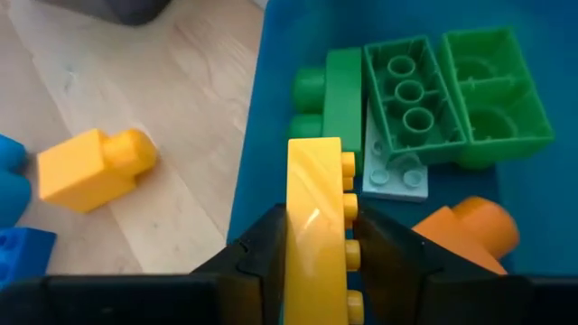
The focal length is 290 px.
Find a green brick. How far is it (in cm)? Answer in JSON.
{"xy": [418, 125], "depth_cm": 13.3}
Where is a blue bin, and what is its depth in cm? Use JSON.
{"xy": [312, 26], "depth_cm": 15.9}
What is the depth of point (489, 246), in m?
0.113
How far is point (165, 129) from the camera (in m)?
0.202
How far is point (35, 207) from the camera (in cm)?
19.3
